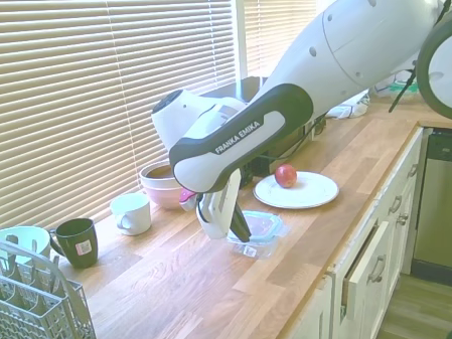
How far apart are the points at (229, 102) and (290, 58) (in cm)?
18.4
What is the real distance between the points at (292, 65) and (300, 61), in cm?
1.1
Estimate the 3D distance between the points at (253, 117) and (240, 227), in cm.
37.5
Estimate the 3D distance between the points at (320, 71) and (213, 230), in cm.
36.6
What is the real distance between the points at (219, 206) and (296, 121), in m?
0.302
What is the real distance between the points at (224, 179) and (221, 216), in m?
0.167
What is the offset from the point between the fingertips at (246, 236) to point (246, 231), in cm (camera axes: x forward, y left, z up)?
-2.3, 0.0, 1.3
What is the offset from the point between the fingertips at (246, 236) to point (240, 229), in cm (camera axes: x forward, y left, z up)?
-3.0, 1.3, 1.8
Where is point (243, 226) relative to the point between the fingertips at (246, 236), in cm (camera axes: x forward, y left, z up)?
-3.2, 0.7, 2.4
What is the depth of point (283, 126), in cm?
49.7
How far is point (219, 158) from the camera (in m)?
0.557
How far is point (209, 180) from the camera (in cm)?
58.5
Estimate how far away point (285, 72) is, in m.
0.480
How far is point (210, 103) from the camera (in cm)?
65.1
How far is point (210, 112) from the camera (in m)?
0.635
